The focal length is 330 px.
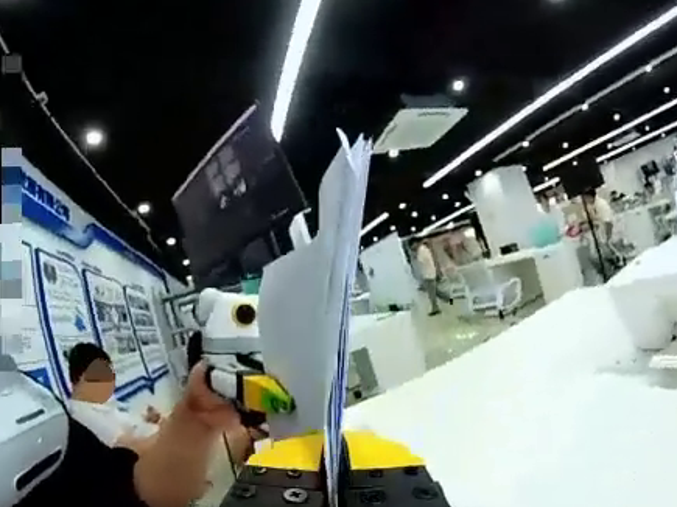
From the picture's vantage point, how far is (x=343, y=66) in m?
2.577

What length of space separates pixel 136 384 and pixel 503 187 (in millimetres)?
6025

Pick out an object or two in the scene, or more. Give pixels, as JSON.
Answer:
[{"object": "papers", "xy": [315, 304]}]

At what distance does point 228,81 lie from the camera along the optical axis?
2332 millimetres

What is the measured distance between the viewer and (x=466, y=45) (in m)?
2.523

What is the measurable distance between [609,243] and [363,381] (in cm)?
339.2

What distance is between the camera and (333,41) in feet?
7.370

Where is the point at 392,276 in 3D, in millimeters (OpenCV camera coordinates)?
(482, 197, 2878)

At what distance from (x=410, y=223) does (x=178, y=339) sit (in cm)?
419.8

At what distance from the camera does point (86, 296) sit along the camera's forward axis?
6.901ft

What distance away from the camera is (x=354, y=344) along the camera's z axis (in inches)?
83.53

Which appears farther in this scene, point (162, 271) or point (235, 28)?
point (162, 271)

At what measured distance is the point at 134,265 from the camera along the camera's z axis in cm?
377.1

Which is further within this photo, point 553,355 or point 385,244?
point 385,244

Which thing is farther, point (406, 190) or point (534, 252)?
point (406, 190)

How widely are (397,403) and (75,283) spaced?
8.395 feet

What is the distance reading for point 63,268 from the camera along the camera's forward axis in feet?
5.927

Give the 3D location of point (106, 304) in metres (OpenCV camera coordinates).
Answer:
(-2.187, 0.424, 2.508)
